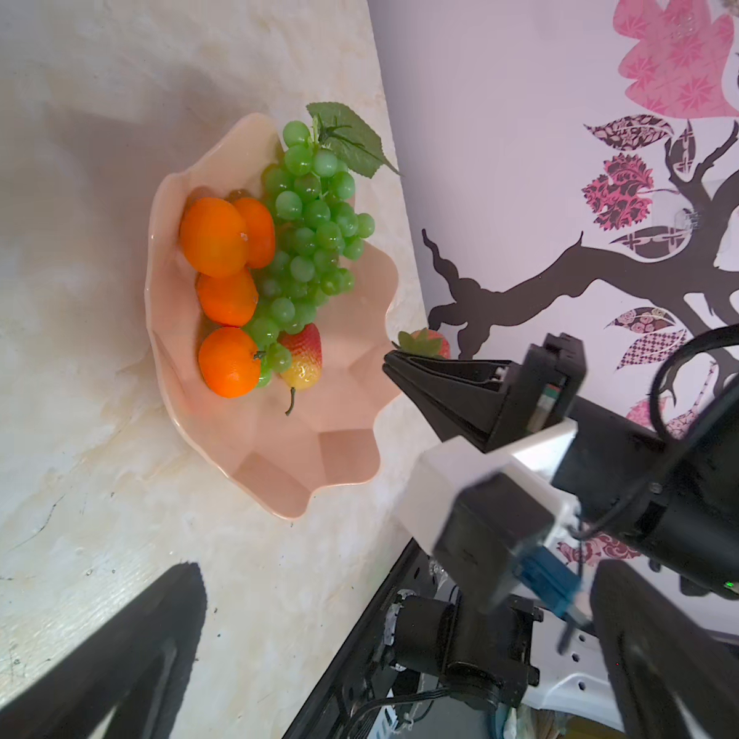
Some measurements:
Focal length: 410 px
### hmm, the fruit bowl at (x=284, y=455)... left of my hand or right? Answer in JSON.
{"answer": "left"}

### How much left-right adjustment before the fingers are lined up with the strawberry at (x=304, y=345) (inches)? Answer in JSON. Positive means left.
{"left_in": 3}

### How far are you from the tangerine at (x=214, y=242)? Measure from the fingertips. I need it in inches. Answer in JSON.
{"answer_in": 8}

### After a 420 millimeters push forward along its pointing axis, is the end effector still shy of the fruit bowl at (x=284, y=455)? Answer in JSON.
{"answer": false}

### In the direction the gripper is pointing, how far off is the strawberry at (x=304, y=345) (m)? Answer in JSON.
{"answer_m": 0.23}

